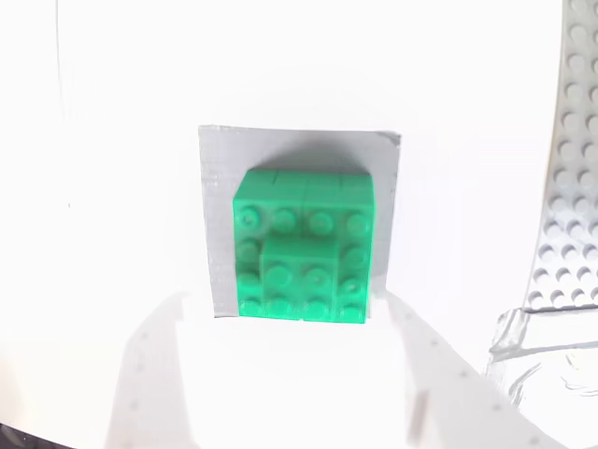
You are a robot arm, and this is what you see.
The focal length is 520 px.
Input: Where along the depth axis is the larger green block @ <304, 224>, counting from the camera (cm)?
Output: 11.3 cm
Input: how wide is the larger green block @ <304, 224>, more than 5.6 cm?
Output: No
